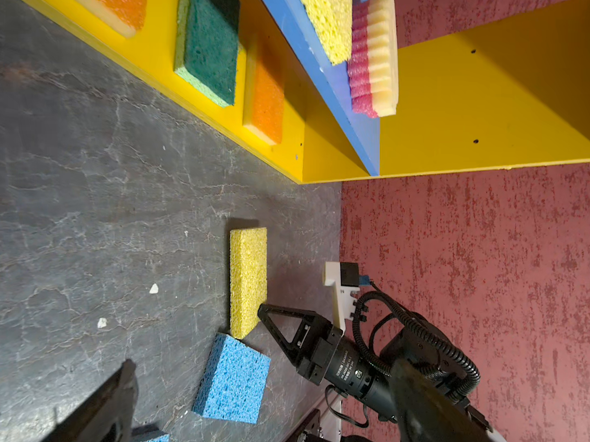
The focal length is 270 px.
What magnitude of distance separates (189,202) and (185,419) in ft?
0.676

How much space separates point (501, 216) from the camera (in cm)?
71.0

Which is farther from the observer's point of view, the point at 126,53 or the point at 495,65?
the point at 495,65

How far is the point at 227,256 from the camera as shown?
330mm

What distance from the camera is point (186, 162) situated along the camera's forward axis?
0.888 ft

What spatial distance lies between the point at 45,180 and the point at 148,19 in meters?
0.149

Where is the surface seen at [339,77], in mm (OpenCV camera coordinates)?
(39, -121, 256)

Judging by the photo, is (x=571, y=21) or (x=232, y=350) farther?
(x=571, y=21)

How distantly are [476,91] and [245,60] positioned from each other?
0.327 m

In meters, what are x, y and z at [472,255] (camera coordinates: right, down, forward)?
(0.420, 0.077, 0.721)

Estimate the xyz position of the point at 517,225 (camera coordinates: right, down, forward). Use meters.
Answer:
(0.502, 0.009, 0.697)

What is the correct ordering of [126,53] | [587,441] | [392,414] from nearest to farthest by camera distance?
1. [126,53]
2. [392,414]
3. [587,441]

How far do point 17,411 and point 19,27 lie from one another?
216mm

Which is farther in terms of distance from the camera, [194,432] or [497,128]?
[497,128]

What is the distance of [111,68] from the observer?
200mm

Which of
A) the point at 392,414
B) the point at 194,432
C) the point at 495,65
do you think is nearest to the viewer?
the point at 194,432

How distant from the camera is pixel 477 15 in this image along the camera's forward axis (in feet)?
1.895

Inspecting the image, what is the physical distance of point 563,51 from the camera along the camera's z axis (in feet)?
1.283

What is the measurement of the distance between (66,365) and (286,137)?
38.2 centimetres

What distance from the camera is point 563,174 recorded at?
2.227 ft

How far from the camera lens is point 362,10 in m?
0.270

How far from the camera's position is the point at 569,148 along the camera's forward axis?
1.233ft

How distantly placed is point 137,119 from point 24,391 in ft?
0.635
